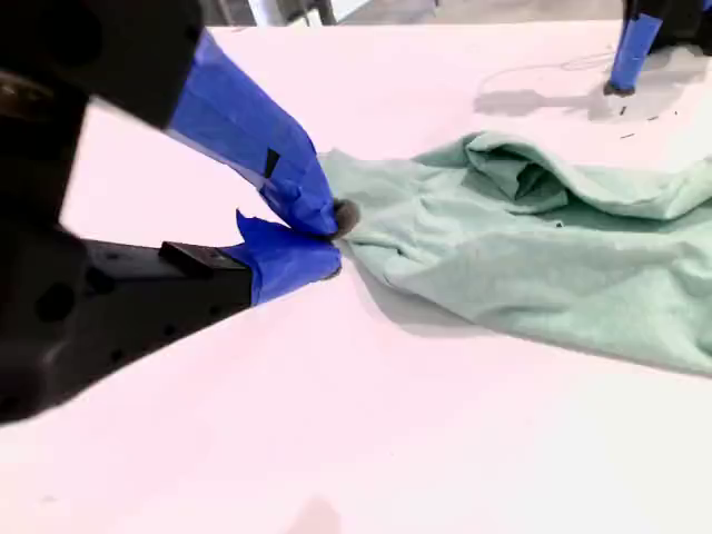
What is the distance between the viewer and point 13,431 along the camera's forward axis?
206 millimetres

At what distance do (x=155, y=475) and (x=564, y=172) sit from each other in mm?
196

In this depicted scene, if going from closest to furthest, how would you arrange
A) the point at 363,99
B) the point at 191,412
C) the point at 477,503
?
the point at 477,503 < the point at 191,412 < the point at 363,99

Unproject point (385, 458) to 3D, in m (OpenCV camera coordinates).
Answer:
(0.001, 0.071, 0.154)

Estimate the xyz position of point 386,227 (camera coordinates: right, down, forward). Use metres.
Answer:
(0.002, -0.014, 0.208)

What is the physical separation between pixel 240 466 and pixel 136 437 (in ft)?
0.166

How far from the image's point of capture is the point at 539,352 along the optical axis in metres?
0.164

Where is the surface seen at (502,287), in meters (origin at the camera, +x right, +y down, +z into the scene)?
(0.041, 0.011, 0.163)

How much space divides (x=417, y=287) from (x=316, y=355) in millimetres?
51

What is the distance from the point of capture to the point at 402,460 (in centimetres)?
15.2

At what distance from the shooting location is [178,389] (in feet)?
0.647

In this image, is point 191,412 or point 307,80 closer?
point 191,412

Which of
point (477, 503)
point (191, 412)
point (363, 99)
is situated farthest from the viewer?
point (363, 99)

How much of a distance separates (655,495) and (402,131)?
0.715 ft

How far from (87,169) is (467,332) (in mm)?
316

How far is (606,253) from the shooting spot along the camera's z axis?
151mm

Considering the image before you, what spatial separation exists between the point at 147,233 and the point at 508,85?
0.227 meters

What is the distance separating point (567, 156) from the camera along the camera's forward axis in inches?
8.87

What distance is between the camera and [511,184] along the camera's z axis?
0.678 ft

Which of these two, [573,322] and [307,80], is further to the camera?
[307,80]

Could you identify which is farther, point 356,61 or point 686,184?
point 356,61

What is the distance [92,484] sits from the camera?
0.179m

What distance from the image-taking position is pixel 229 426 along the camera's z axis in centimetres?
17.9
